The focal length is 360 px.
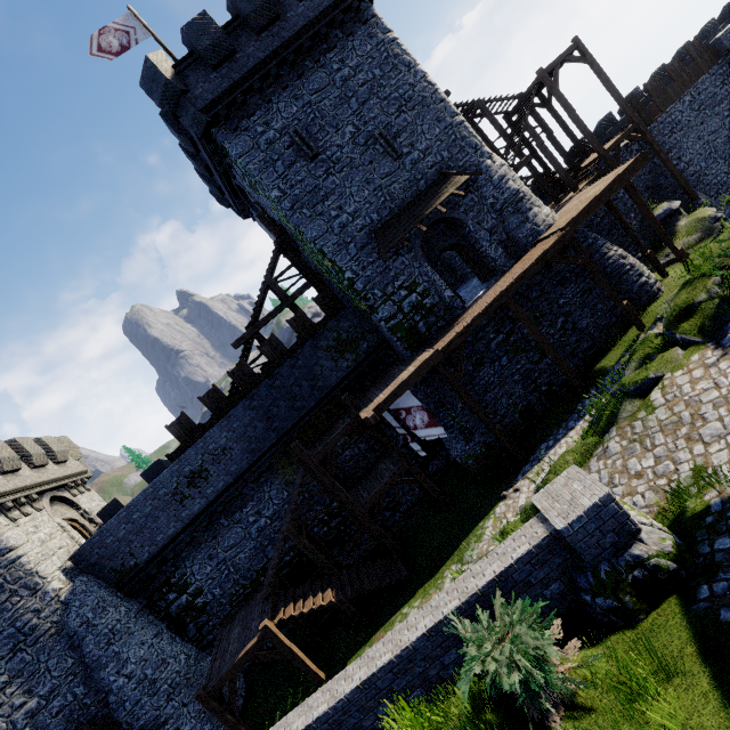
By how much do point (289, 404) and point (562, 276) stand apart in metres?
15.0

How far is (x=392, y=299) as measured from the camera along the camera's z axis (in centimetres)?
1755

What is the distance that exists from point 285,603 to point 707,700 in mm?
14358

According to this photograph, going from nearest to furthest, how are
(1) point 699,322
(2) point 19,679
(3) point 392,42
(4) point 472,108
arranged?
(1) point 699,322, (2) point 19,679, (3) point 392,42, (4) point 472,108

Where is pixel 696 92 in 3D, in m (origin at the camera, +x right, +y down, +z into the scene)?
(21.26, -17.46, 23.42)

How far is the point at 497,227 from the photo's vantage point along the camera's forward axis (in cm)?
1814

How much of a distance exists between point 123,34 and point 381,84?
39.9 feet

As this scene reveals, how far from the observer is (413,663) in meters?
6.18

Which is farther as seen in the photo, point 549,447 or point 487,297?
point 487,297

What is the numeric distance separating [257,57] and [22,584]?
952 inches

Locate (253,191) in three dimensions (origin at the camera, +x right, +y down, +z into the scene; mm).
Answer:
(-5656, -8846, 18562)

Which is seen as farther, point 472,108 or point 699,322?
point 472,108

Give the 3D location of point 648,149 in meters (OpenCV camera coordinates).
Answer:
(17.91, -13.59, 23.06)

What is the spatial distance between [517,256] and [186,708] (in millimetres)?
24848

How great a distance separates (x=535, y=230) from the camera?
58.5ft

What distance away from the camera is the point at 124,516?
55.6 feet

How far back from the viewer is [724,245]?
10883 mm

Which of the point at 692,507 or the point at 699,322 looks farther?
the point at 699,322

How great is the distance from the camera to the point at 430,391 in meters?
17.0

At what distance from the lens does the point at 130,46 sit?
16969 millimetres

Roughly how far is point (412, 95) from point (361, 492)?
63.1 feet

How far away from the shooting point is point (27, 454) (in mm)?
18781

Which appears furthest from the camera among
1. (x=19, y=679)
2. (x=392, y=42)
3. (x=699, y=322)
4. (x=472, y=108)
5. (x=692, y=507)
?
(x=472, y=108)
